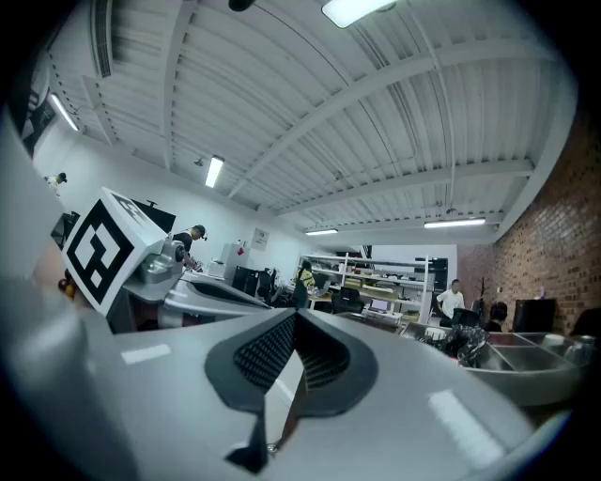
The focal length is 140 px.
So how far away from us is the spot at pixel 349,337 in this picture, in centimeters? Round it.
About 7 cm.
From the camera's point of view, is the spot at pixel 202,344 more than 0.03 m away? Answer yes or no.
Yes.
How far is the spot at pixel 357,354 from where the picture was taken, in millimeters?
About 53 mm.
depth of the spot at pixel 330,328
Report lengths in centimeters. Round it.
About 8 cm.
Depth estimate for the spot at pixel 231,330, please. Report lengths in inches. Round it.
About 3 in.
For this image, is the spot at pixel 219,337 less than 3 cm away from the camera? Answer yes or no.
No.
